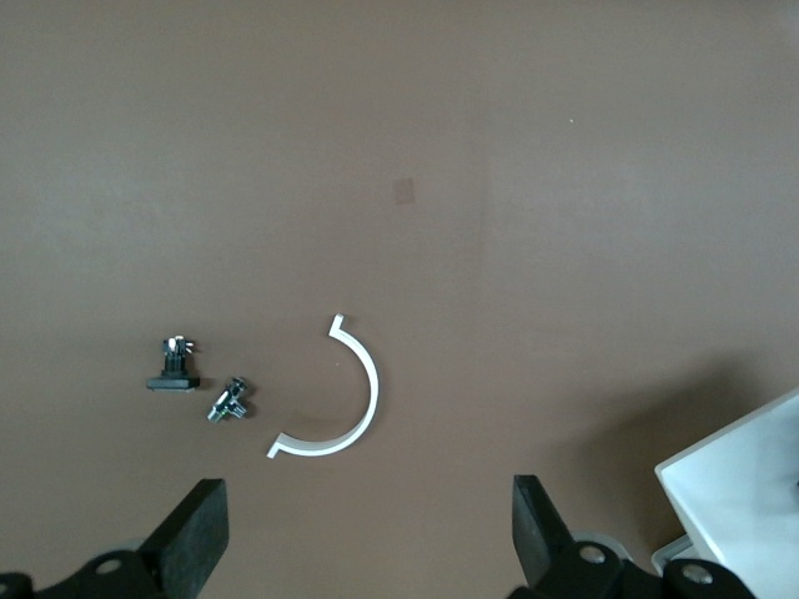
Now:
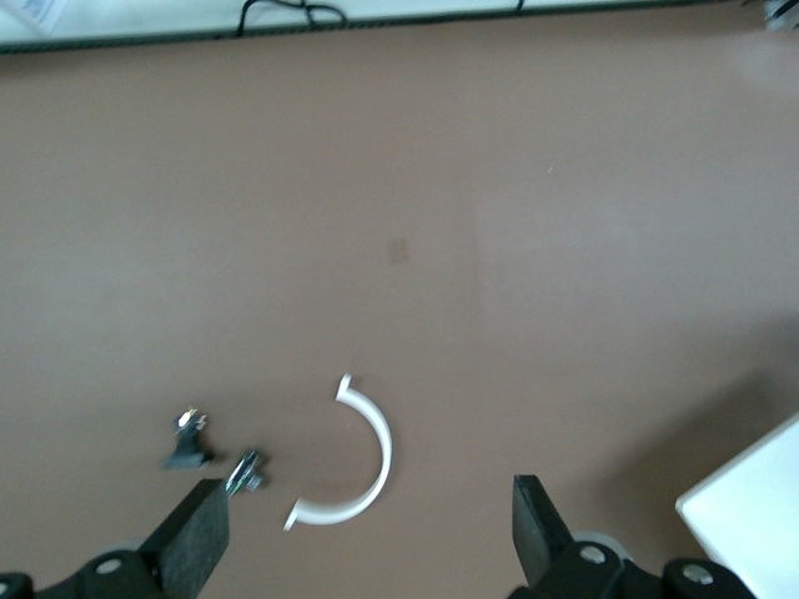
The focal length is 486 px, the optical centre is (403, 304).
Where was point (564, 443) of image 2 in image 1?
[551, 401]
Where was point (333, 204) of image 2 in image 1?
[342, 134]
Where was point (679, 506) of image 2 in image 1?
[658, 471]
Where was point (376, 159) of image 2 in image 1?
[391, 89]
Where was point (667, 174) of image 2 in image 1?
[692, 136]
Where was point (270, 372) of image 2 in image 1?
[263, 303]
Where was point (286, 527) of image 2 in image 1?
[269, 455]
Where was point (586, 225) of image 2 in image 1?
[601, 182]
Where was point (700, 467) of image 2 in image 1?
[681, 436]
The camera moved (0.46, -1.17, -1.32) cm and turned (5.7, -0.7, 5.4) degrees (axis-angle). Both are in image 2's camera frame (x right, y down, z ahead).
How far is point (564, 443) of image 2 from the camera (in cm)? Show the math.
Match in image 1: (551, 401)
Lens distortion: small
With the camera's turn undone = (551, 401) rotated by (-5.7, 0.7, -5.4) degrees = (572, 438)
Parallax in x = 572 - 564 = 8 px, too small to triangulate
Depth by eye: about 60.3 cm
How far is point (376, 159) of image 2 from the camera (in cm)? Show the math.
Match in image 1: (391, 89)
Lens distortion: small
With the camera's turn undone = (391, 89) rotated by (-5.7, 0.7, -5.4) degrees = (380, 146)
Parallax in y = 146 - 159 = -13 px
Pixels from centre = 146 - 304 = -158 px
Depth = (focal length * move down - pixels from centre * move ahead) / parallax = (486 * (-1.17) - (-158) * (-1.32)) / (-13) = (-568.62 - 208.56) / (-13) = -777.18 / (-13) = 59.8 cm
